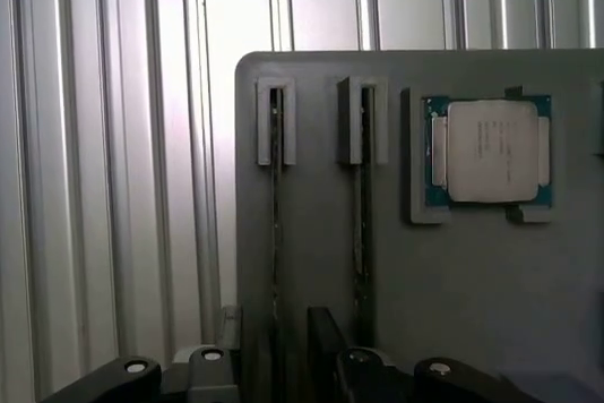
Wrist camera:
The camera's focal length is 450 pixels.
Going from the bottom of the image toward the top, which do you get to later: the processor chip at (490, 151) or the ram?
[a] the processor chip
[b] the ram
[a] the processor chip
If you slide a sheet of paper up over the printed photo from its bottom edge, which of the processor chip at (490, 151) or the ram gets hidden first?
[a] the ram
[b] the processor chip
[a] the ram
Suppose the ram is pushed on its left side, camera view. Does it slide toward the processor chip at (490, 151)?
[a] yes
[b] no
[a] yes
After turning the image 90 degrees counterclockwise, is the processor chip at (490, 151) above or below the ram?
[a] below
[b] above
[b] above
